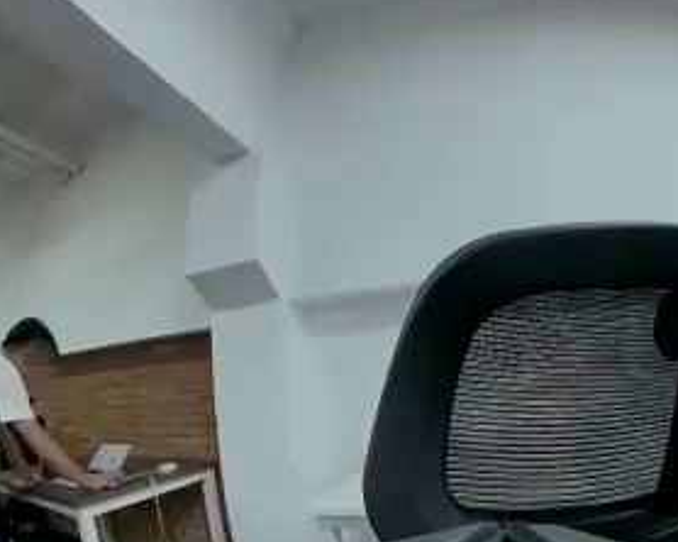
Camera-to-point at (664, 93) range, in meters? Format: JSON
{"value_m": 1.20}
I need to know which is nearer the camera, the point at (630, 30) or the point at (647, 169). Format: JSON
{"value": "point at (647, 169)"}
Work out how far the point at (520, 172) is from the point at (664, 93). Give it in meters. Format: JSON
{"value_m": 0.83}
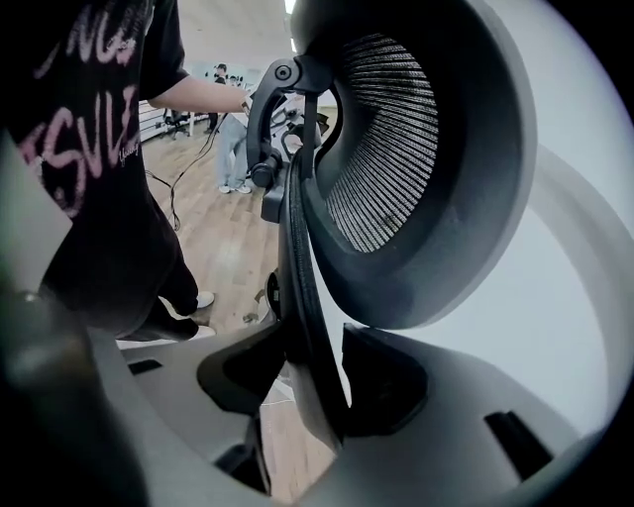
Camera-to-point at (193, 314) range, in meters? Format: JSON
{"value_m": 0.77}
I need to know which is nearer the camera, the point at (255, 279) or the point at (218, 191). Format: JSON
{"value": "point at (255, 279)"}
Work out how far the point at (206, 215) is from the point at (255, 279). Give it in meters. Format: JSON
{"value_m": 0.87}
